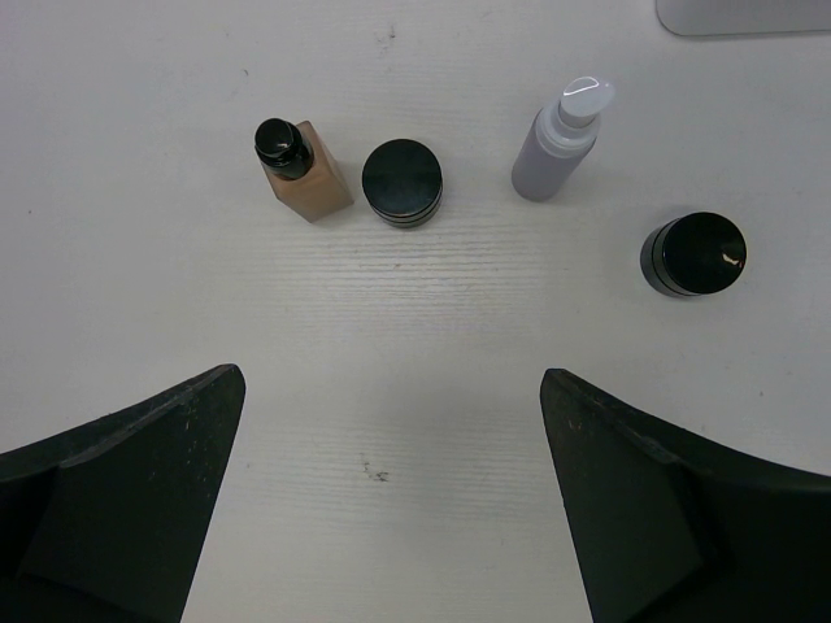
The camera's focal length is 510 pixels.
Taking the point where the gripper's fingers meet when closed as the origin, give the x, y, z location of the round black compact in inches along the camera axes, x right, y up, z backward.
(0.1, 3.6, -5.1)
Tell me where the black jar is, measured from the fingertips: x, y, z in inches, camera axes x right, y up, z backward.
(6.2, 2.0, -4.7)
